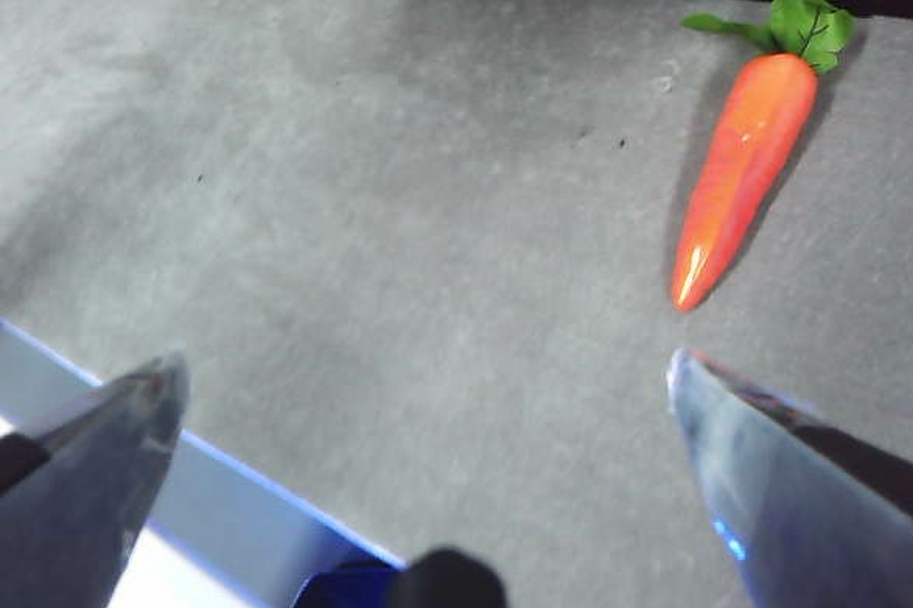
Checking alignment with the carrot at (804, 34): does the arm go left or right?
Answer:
right
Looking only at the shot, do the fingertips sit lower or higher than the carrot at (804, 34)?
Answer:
lower
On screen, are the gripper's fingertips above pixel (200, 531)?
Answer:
yes
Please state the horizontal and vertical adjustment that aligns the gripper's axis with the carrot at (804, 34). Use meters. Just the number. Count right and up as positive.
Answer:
[0.194, 0.036]
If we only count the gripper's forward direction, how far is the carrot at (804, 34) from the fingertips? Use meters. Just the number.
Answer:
0.267
